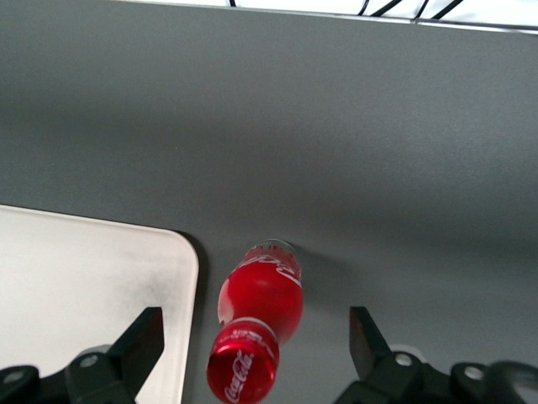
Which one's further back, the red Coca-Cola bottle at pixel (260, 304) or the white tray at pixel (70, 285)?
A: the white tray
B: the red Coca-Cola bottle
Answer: A
